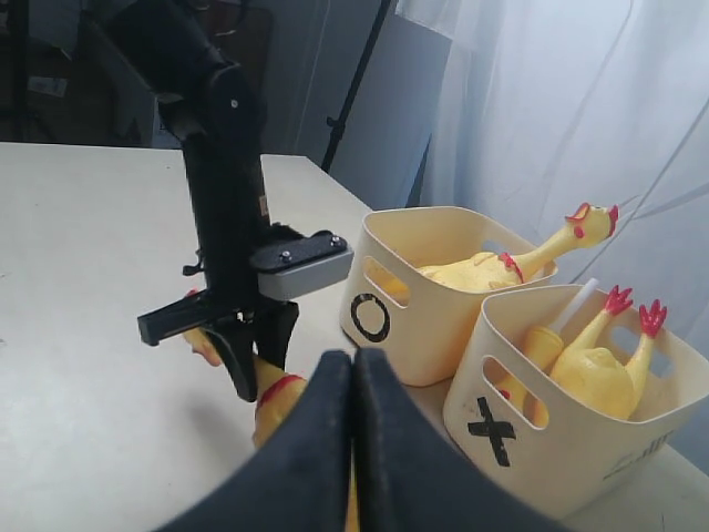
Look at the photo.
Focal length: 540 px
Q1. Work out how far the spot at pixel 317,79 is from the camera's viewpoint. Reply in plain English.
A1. I'd estimate 184.8 centimetres.

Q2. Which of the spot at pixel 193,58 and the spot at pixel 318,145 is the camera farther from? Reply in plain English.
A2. The spot at pixel 318,145 is the farther one.

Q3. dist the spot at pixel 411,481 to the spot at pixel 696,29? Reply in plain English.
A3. Around 87.1 centimetres.

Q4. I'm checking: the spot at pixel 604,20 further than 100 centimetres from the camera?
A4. No.

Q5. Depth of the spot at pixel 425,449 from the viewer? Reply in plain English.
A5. 7.8 centimetres, roughly.

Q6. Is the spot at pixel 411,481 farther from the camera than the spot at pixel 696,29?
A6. No.

